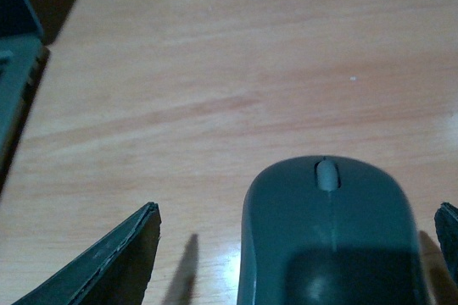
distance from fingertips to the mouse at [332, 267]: 0.02 metres
